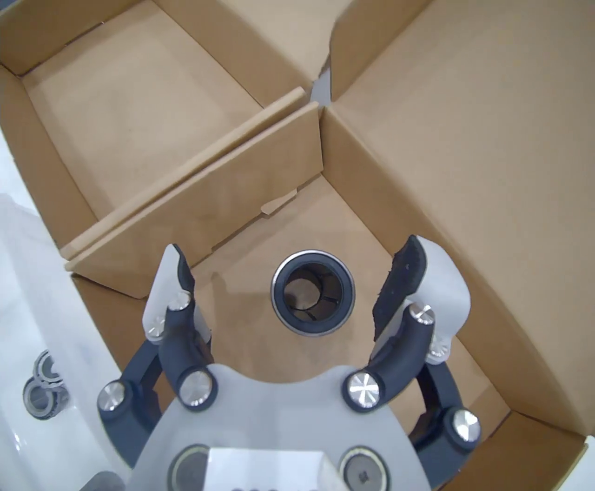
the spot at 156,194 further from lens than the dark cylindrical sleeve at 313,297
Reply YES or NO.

NO.

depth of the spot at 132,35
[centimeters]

Around 25.2 cm.

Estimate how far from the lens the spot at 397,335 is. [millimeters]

Approximately 73 mm.

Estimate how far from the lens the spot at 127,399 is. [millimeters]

Roughly 64 mm from the viewpoint.

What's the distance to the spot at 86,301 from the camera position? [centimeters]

That's 13.2 cm.

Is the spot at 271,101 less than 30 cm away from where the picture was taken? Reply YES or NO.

YES.

